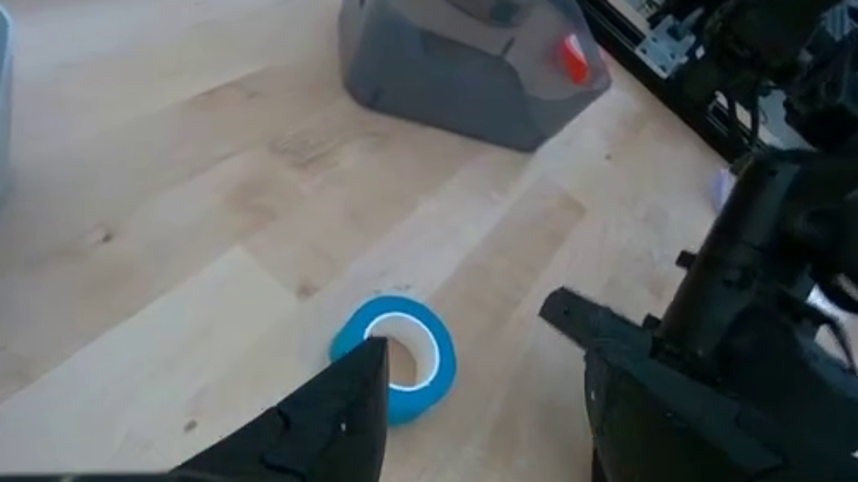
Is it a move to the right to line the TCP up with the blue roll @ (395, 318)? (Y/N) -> N.
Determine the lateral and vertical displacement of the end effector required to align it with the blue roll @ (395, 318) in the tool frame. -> 3.0 centimeters left, 7.3 centimeters down.
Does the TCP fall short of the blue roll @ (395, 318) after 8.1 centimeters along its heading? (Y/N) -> Y.
